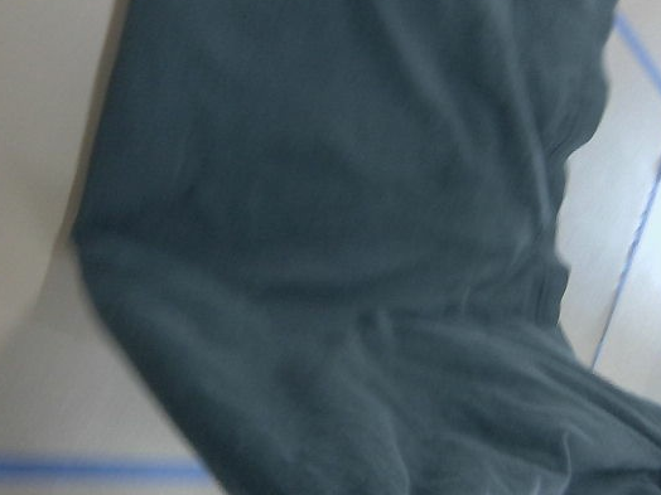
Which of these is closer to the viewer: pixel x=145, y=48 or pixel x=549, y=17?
Pixel x=145, y=48
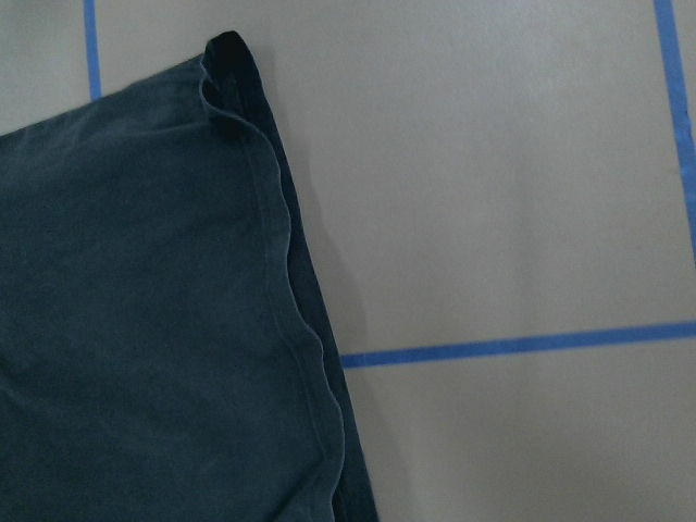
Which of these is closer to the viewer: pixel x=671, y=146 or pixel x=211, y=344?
Pixel x=671, y=146
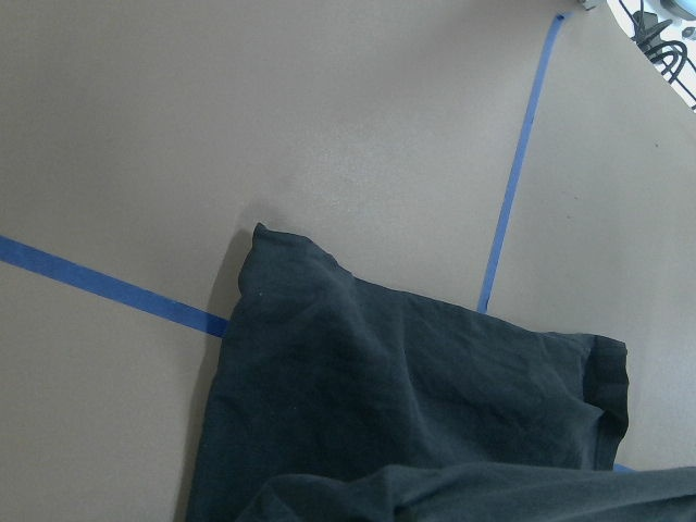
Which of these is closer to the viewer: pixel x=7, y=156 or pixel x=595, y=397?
Pixel x=7, y=156
